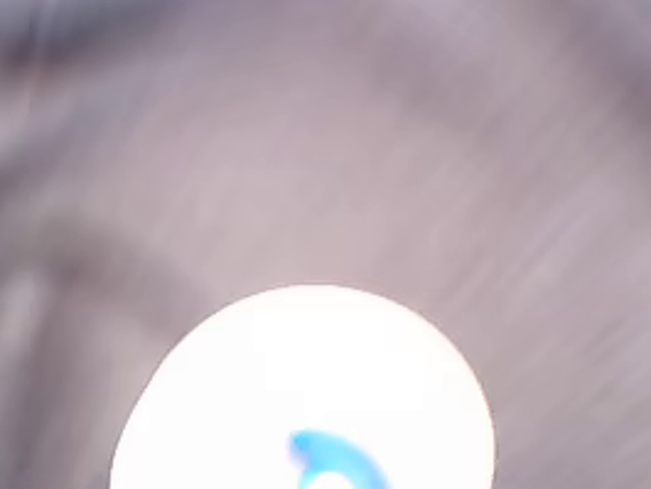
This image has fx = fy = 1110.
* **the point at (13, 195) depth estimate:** 378 mm.
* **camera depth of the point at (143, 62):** 414 mm.
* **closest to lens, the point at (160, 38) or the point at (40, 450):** The point at (40, 450).
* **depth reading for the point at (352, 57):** 421 mm.
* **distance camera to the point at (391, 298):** 368 mm.
